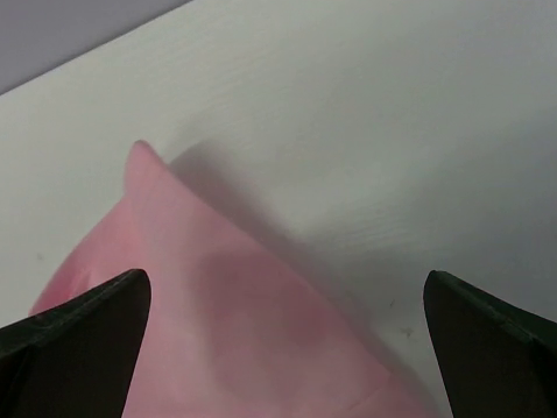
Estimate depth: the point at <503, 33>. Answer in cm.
16.5 cm
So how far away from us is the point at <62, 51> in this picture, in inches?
9.0 in
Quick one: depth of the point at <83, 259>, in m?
0.217 m
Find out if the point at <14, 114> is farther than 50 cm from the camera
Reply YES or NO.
NO
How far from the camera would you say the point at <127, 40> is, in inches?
8.6 in
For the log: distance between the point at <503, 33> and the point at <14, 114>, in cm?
23.1 cm
